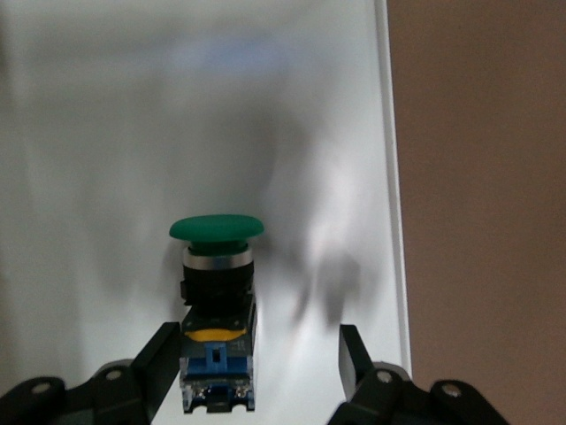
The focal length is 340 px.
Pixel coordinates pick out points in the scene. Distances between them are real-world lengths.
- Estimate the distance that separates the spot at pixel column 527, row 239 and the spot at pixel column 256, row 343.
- 176 mm
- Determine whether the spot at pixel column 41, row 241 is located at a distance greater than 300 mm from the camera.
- no
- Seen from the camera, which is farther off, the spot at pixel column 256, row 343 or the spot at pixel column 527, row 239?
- the spot at pixel column 527, row 239
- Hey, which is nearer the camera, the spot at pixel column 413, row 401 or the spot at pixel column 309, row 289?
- the spot at pixel column 413, row 401
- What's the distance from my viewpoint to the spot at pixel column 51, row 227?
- 173 mm
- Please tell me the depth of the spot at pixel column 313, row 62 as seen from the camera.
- 170 mm
